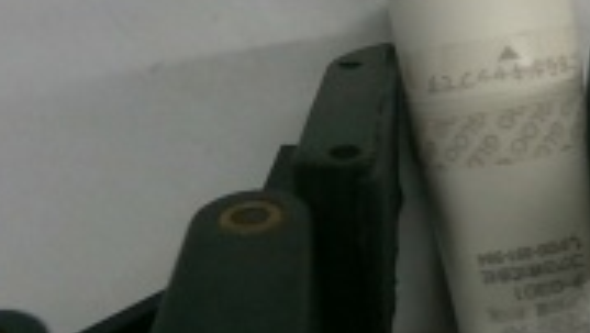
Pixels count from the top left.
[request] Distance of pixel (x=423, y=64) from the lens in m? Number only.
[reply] 0.082
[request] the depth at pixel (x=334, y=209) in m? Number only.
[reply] 0.070
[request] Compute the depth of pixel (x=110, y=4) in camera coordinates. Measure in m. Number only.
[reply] 0.110
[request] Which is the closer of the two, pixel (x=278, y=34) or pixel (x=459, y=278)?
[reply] pixel (x=459, y=278)
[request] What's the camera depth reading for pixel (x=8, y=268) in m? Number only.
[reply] 0.114
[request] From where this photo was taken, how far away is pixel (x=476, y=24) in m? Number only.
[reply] 0.078
